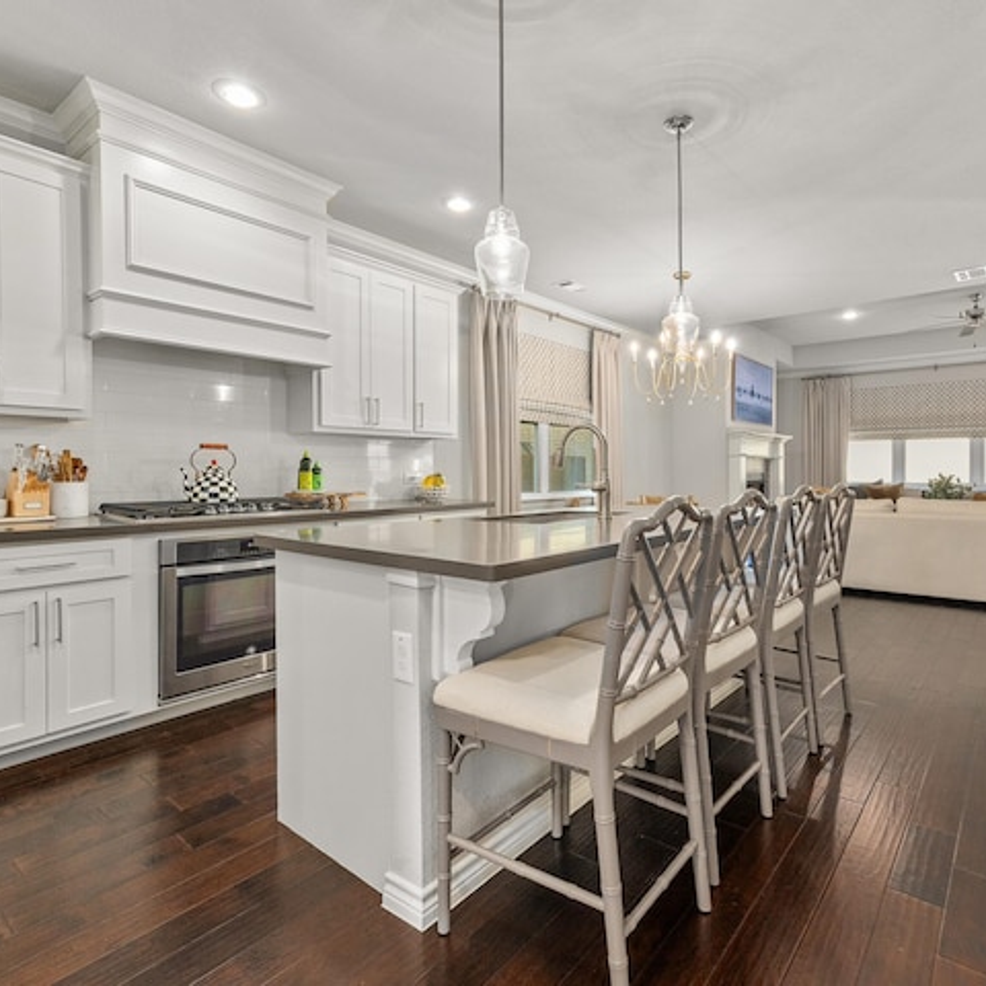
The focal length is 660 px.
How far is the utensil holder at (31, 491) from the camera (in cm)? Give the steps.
Endpoints: (28, 471), (28, 518)
True span ~ 19.9 cm
Span in the image = 518 - 471 = 47 px
Distance = focal length * true span / span in the image = 660 * 19.9 / 47 = 279.4 cm
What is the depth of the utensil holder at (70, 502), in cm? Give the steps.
Endpoints: (50, 499), (90, 499)
True span ~ 17.5 cm
Span in the image = 90 - 50 = 40 px
Distance = focal length * true span / span in the image = 660 * 17.5 / 40 = 288.8 cm
